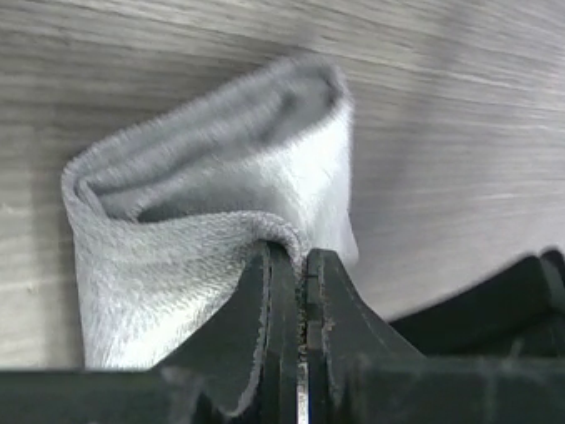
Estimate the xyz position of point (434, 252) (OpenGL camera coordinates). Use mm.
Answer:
(67, -18, -286)

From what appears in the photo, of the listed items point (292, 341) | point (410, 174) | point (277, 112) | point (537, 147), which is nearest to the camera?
point (292, 341)

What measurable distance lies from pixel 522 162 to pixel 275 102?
6.80 inches

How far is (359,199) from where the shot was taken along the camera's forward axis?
8.78 inches

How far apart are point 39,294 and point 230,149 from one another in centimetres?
5.7

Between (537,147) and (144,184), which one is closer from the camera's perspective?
(144,184)

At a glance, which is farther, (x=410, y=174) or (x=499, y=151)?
(x=499, y=151)

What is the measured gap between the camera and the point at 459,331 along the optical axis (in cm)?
18.1

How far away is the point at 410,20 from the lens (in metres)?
0.186

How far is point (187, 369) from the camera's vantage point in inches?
3.12

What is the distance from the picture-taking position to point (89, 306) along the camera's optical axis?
0.516 ft

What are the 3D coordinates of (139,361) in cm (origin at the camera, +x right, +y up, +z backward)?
(-3.4, -3.6, -16.1)

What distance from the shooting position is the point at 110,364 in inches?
6.36

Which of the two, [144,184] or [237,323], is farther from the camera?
[144,184]

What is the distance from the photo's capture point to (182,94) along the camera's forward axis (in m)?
0.151

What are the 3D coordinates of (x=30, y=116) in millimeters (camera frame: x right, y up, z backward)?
(-50, 19, -131)

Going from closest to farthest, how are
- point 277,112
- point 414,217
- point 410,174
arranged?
point 277,112 < point 410,174 < point 414,217

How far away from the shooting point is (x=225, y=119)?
0.153 meters

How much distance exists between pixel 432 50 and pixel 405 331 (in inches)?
3.38

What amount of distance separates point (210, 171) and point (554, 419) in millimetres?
123

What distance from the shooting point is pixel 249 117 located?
155 mm

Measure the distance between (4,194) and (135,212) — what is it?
0.027 meters

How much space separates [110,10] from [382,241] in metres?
0.151
